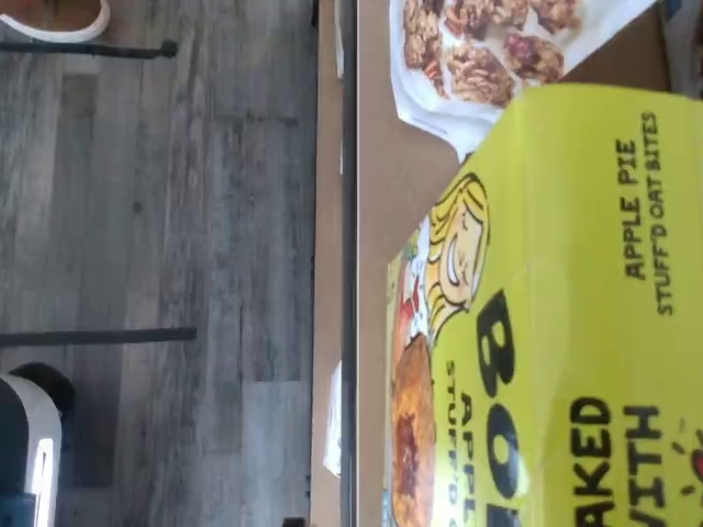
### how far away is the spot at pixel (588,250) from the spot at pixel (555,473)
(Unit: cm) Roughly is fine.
4

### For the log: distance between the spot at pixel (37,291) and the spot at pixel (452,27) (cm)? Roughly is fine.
88

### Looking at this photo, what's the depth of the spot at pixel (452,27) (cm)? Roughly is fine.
24

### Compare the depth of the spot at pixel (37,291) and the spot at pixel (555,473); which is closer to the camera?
spot at pixel (555,473)

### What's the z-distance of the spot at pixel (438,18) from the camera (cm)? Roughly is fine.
24

